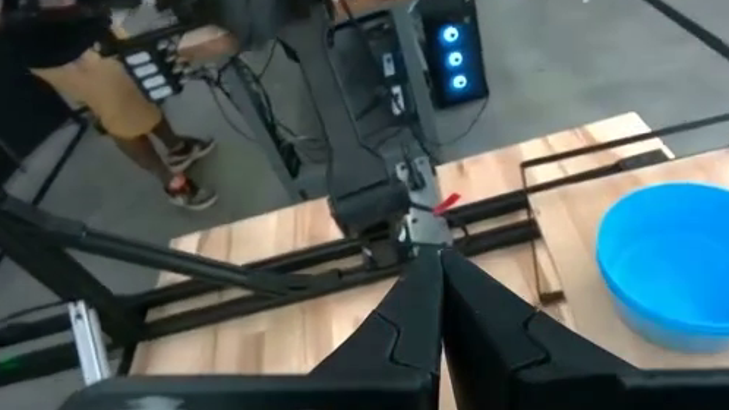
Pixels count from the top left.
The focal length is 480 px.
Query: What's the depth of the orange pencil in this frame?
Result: Not found.
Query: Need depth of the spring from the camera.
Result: Not in view.
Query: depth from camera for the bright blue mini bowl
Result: 0.32 m.
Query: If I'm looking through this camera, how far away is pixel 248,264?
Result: 0.70 m.
